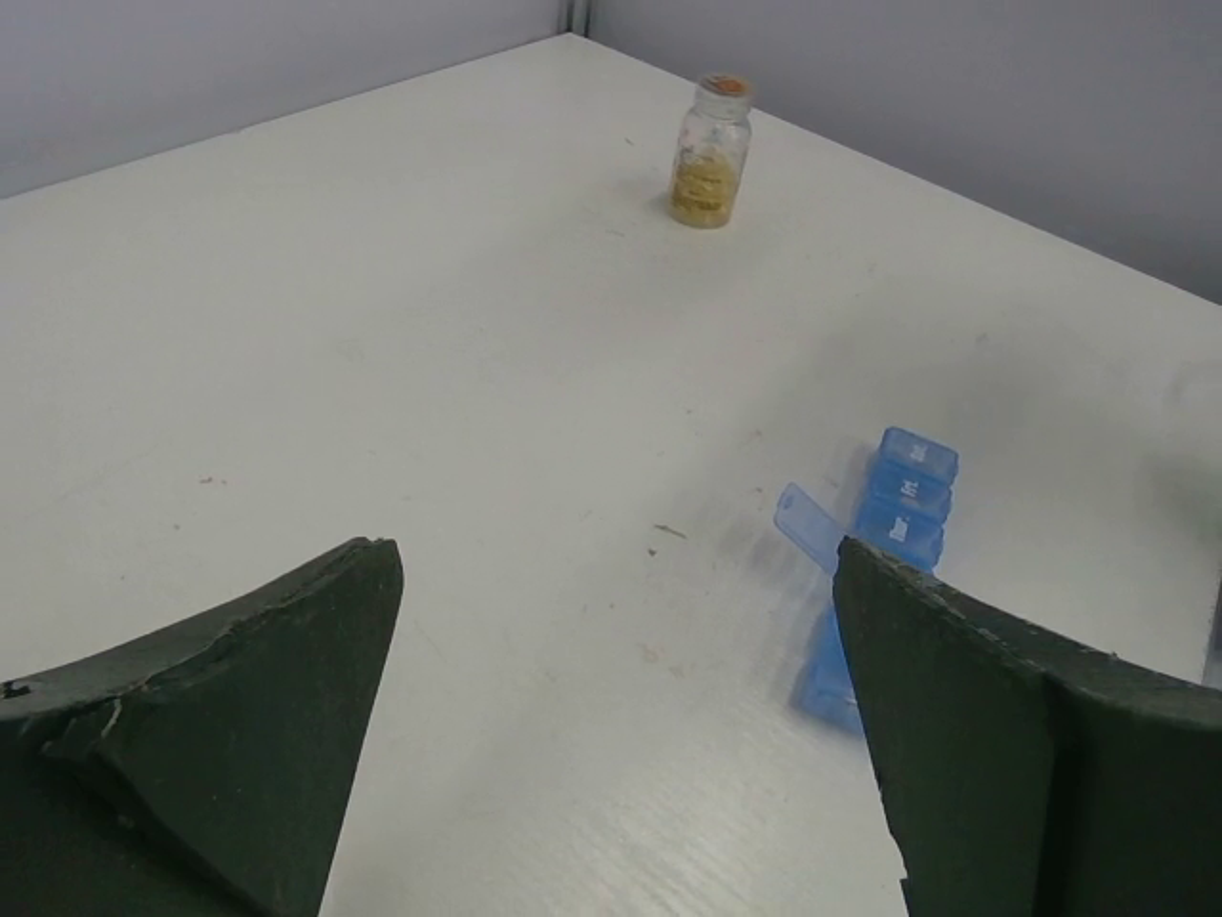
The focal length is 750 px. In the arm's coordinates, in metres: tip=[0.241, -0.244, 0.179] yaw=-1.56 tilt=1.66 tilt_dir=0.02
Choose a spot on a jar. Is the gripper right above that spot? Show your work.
Jar: at (715, 138)
Where the gripper would land: (558, 836)
Error right in the picture ≈ 0.077 m
Error up in the picture ≈ 0.431 m
Picture right, in the arm's axes = (cos(yaw), sin(yaw)) = (cos(-1.56), sin(-1.56)) = (0.011, -1.000)
Picture up, in the arm's axes = (-sin(yaw), cos(yaw)) = (1.000, 0.011)
Move = error right × picture right + error up × picture up = 0.077 × (0.011, -1.000) + 0.431 × (1.000, 0.011) = (0.432, -0.072) m
Goal = tip + move = (0.241, -0.244) + (0.432, -0.072) = (0.673, -0.316) m
Length of the move = √(0.432² + (-0.072)²) = 0.438 m
Lined up (within 0.02 m)? 0.438 ≥ 0.02, so no
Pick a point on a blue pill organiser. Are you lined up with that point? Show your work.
Blue pill organiser: at (902, 516)
Where the gripper would land: (558, 836)
Error right in the picture ≈ 0.153 m
Error up in the picture ≈ 0.140 m
Picture right, in the arm's axes = (cos(yaw), sin(yaw)) = (cos(-1.56), sin(-1.56)) = (0.011, -1.000)
Picture up, in the arm's axes = (-sin(yaw), cos(yaw)) = (1.000, 0.011)
Move = error right × picture right + error up × picture up = 0.153 × (0.011, -1.000) + 0.140 × (1.000, 0.011) = (0.142, -0.151) m
Goal = tip + move = (0.241, -0.244) + (0.142, -0.151) = (0.383, -0.395) m
Length of the move = √(0.142² + (-0.151)²) = 0.207 m
Lined up (within 0.02 m)? 0.207 ≥ 0.02, so no
